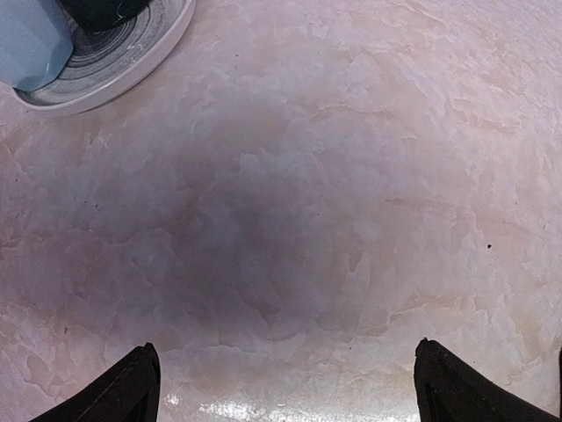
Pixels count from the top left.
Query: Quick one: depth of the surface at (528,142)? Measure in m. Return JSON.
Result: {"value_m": 0.205}
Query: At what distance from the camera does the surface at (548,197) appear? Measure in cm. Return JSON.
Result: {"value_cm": 19.4}
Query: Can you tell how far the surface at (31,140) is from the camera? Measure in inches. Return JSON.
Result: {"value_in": 7.8}
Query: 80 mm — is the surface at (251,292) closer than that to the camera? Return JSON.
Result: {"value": false}
